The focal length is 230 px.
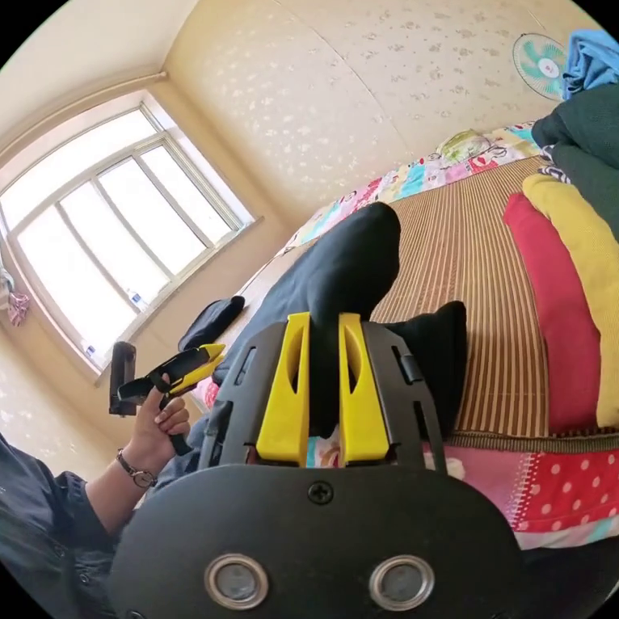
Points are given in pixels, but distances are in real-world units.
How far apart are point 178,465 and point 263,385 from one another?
1.531ft

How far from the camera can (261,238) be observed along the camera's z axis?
6.452 feet

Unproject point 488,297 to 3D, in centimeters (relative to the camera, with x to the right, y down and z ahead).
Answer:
(23.7, -1.7, 24.4)

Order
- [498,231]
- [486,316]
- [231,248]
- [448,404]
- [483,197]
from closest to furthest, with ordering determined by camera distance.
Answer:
[448,404] < [486,316] < [498,231] < [483,197] < [231,248]

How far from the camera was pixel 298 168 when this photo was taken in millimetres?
1694

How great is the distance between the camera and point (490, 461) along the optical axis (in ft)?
0.391

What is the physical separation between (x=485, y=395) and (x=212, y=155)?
2.401 metres

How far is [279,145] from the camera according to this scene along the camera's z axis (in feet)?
5.235

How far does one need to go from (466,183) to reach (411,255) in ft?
1.420

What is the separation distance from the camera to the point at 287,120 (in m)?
1.402

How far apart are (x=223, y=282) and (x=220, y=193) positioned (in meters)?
0.905

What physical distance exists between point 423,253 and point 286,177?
1.771 m

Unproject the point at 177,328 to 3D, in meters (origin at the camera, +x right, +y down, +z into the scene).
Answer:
(-0.936, 0.128, 1.452)

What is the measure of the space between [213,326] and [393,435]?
0.921 m

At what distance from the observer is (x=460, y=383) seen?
184mm

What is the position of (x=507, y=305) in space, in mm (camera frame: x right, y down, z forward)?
(243, -8, 214)

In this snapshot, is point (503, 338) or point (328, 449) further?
point (328, 449)

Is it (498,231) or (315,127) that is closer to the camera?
(498,231)

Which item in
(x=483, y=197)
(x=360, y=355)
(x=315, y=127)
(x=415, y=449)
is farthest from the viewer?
(x=315, y=127)

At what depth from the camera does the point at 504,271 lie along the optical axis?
0.828ft

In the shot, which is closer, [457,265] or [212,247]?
[457,265]

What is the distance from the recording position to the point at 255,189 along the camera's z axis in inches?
78.06

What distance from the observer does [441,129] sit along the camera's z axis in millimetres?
995
